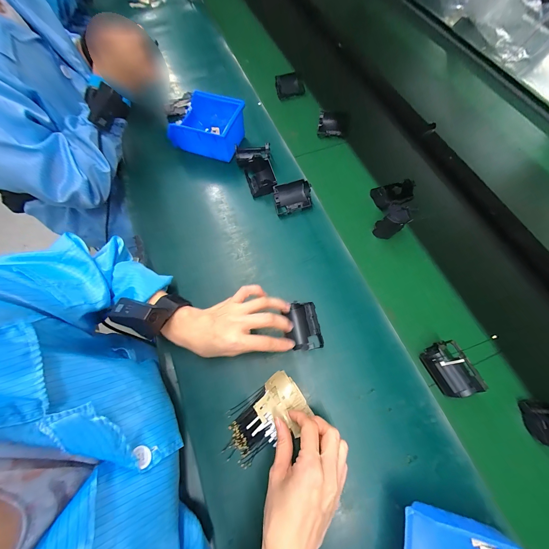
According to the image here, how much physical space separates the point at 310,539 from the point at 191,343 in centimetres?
22.2

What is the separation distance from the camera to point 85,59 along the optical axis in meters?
0.501

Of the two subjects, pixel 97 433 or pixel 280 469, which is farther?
pixel 280 469

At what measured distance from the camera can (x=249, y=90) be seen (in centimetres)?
59.2

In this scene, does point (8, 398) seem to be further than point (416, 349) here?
No

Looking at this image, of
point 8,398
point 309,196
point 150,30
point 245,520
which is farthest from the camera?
point 150,30

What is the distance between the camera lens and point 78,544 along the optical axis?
158 mm

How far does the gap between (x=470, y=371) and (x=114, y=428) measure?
1.384 feet

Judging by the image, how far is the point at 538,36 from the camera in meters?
0.627

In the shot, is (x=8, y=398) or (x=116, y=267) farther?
(x=116, y=267)

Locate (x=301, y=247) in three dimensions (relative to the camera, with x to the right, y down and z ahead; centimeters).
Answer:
(4.9, -5.0, 42.2)

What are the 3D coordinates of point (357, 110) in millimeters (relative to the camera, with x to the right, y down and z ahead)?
(179, -354, 503)

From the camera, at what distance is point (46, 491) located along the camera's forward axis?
16.3 cm

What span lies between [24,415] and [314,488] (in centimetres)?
24.4

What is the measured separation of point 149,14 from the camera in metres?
0.763

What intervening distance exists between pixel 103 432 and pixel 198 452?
0.169 meters

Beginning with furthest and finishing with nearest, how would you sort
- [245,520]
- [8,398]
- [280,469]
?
[245,520]
[280,469]
[8,398]

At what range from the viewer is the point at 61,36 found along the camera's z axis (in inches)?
18.03

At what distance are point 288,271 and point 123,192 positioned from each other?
49.9cm

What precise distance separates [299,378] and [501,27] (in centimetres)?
116.9

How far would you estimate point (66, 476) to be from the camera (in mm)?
177

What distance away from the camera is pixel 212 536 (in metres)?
0.285

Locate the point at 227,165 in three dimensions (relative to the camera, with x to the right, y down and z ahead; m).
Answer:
(-0.103, -0.237, 0.506)
